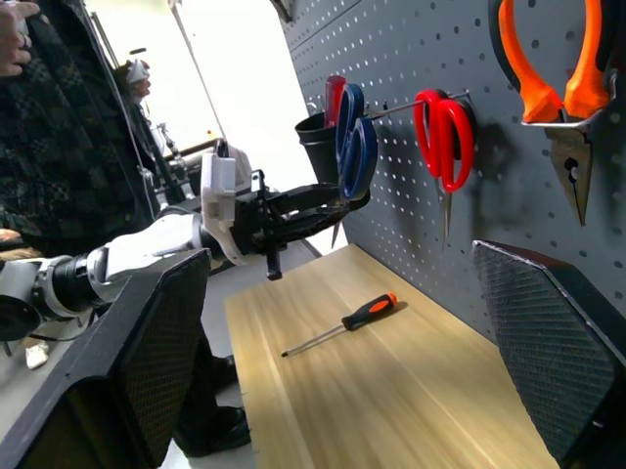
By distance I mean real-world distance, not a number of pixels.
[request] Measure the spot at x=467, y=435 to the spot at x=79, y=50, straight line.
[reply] ~107.7 cm
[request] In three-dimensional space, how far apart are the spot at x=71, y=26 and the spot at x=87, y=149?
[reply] ~29.2 cm
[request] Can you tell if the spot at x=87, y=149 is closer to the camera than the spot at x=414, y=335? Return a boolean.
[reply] False
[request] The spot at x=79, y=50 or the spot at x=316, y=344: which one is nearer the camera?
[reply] The spot at x=316, y=344
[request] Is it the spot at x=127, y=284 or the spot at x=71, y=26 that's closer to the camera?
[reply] The spot at x=127, y=284
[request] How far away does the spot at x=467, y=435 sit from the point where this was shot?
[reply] ~33.5 cm
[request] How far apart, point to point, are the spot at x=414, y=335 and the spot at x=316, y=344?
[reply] ~13.3 cm
